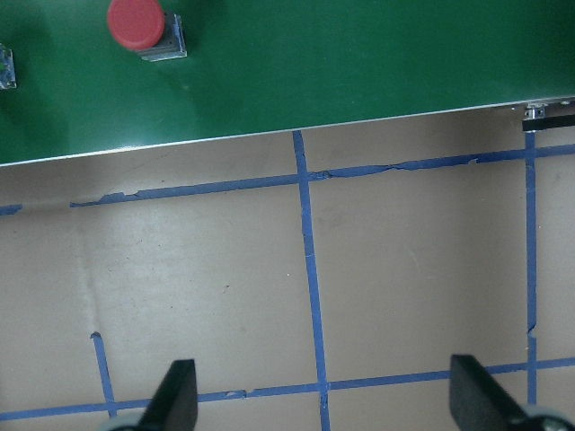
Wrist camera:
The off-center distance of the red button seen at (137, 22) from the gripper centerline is 12.1 centimetres left.
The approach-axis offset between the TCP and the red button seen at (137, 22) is 15.2 centimetres.
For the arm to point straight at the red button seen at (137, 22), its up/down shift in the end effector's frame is 18.0 centimetres up.
